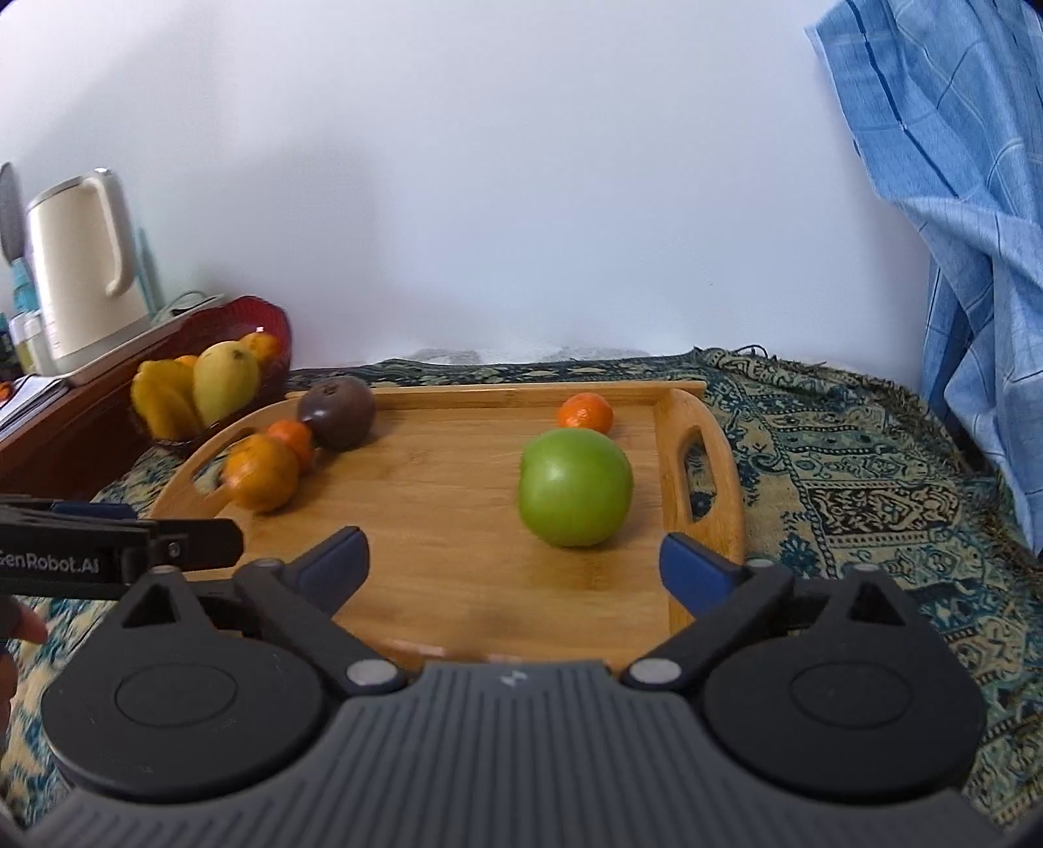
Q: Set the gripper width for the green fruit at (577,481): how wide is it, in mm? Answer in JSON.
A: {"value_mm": 54}
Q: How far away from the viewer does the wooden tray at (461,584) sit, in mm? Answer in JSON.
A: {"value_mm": 228}
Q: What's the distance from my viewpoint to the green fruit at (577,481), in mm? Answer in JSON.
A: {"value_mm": 215}
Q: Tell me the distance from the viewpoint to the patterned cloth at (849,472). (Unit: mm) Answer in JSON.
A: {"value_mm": 273}
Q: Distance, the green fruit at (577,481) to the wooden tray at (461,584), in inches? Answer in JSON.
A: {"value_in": 3}
